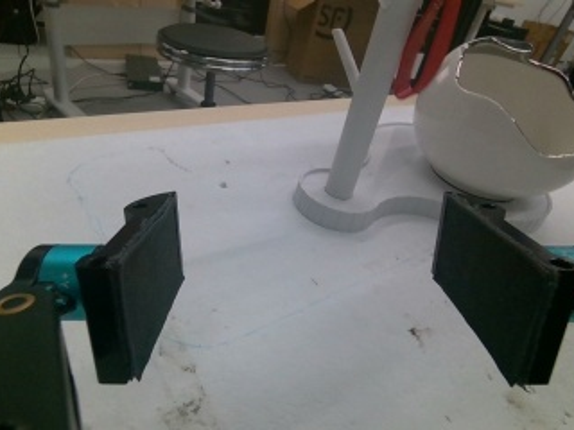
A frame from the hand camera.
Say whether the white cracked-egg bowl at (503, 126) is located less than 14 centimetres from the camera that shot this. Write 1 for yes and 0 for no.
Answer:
0
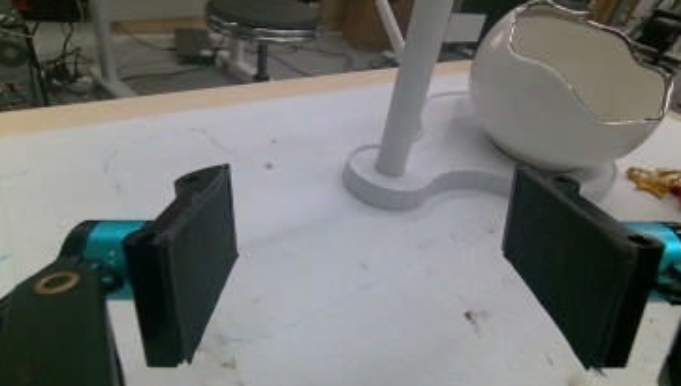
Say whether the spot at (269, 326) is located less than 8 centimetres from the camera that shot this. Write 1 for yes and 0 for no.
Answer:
0
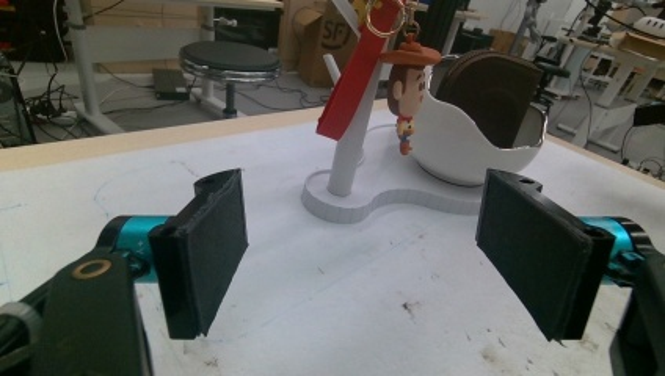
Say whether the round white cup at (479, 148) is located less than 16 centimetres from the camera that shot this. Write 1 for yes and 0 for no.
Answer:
0
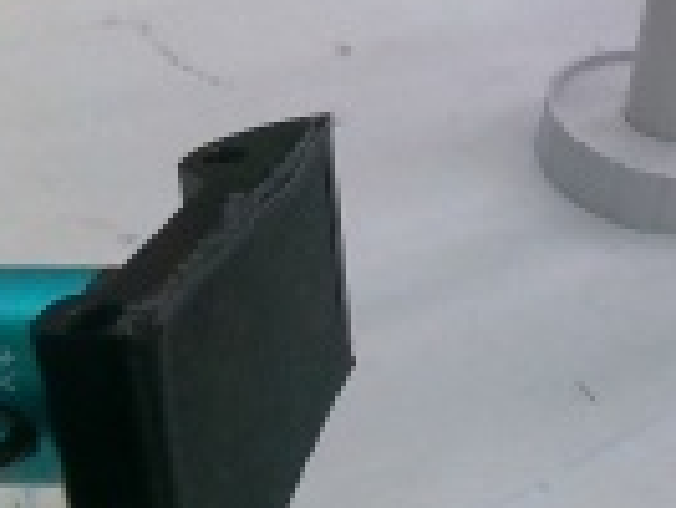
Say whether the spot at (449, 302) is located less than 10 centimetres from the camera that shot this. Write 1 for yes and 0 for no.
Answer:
0
